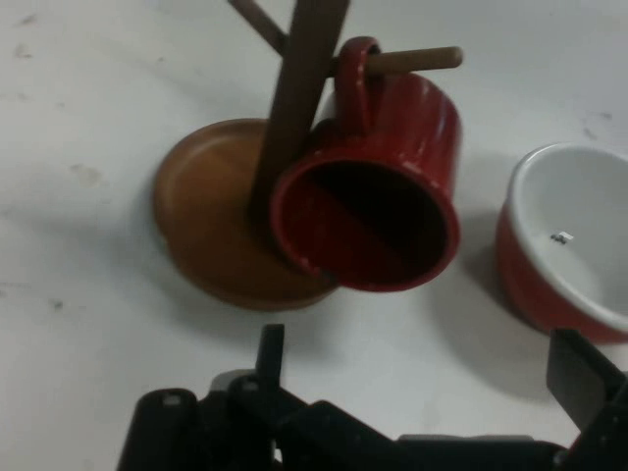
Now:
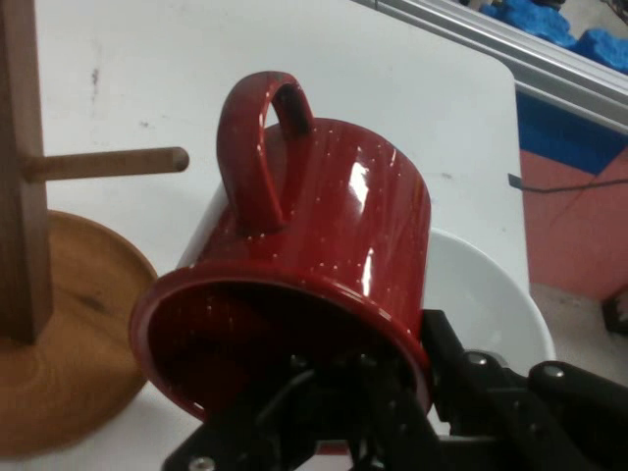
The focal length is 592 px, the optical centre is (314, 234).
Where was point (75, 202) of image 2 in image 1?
hidden
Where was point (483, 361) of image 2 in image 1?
on the gripper
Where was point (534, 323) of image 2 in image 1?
out of view
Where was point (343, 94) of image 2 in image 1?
[511, 29]
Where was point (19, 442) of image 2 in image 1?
[274, 286]
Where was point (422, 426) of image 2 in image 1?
on the gripper
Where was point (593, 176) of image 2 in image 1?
out of view
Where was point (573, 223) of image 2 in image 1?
out of view
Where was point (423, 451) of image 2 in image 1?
on the gripper
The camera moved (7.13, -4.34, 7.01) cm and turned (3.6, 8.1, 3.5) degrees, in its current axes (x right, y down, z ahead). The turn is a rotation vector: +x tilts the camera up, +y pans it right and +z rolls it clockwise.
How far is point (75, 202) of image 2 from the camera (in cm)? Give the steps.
Same point in image 1: hidden, so can't triangulate
Depth by eye ≈ 40.4 cm
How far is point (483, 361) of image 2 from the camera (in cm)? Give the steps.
Same point in image 1: it moves with the camera, so can't triangulate
Depth by eye ≈ 13.7 cm
